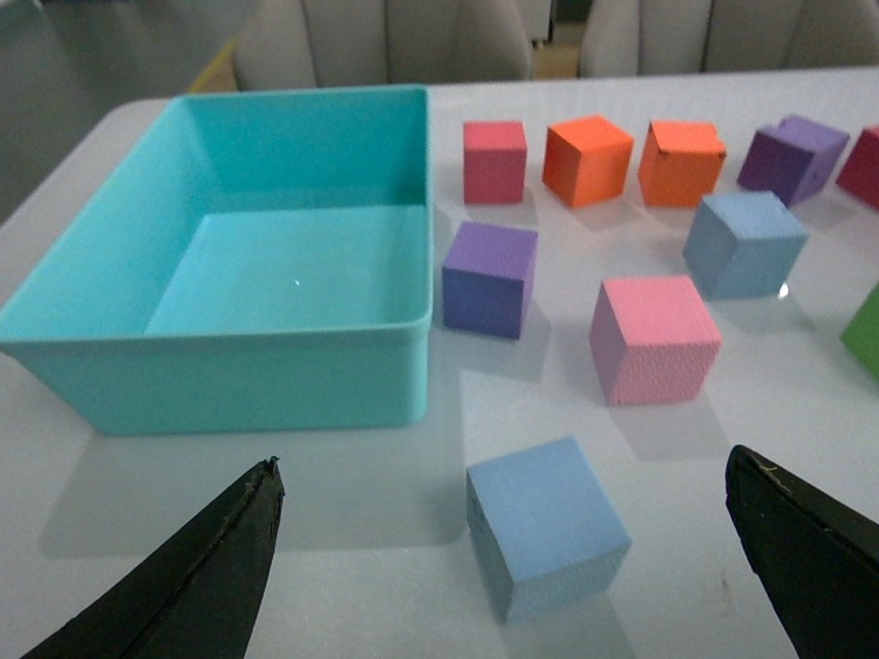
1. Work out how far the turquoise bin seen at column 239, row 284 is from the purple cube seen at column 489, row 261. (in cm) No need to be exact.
22 centimeters
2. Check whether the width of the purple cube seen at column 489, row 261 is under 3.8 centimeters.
No
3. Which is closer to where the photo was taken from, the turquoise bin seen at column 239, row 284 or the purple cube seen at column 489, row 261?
The purple cube
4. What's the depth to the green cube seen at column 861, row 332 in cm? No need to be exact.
38 centimeters
